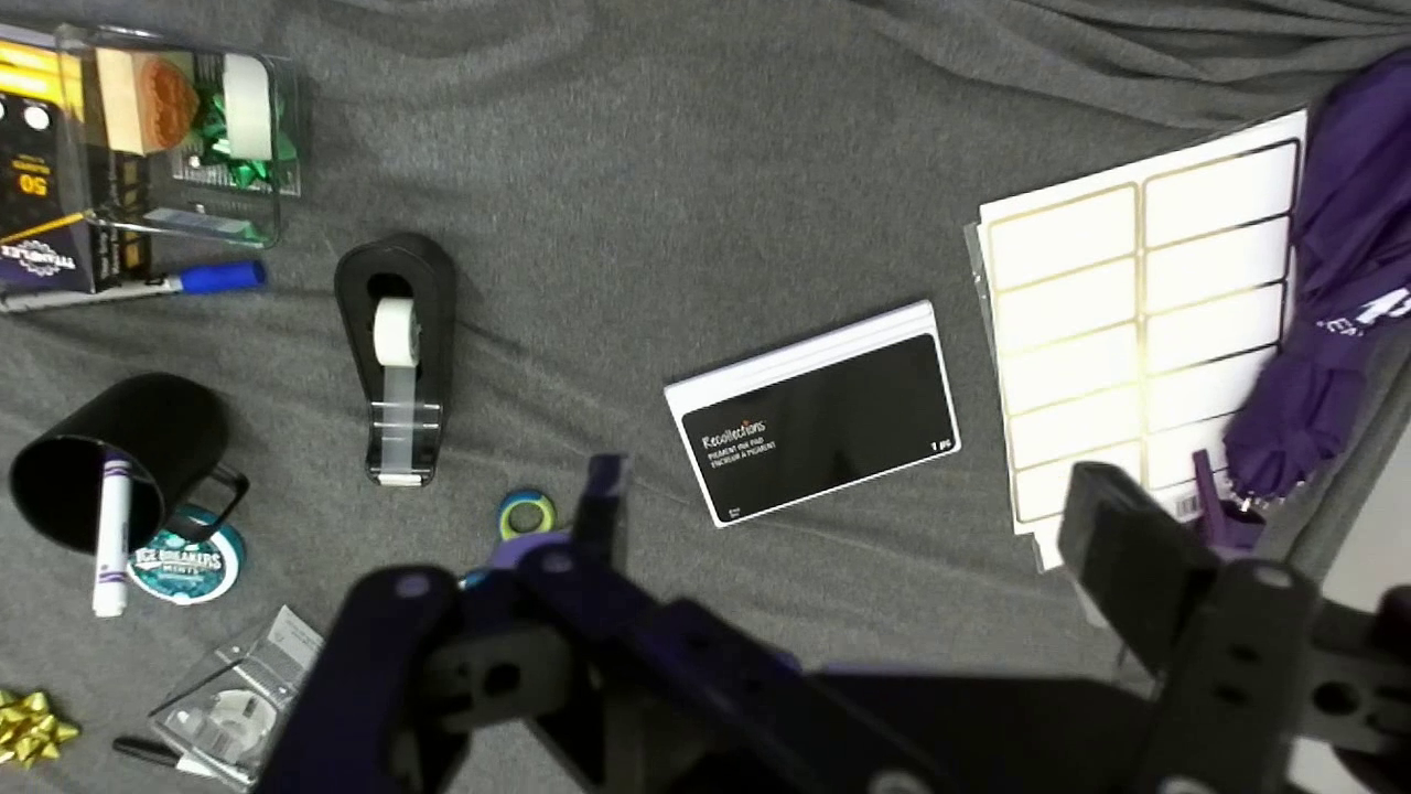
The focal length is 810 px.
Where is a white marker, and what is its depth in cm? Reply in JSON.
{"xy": [112, 535], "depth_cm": 47.4}
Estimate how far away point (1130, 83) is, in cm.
51.1
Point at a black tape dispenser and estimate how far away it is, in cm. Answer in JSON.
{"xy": [434, 275], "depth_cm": 48.7}
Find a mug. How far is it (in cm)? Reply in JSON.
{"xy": [178, 426], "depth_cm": 50.5}
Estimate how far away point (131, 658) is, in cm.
64.5
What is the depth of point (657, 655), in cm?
8.8
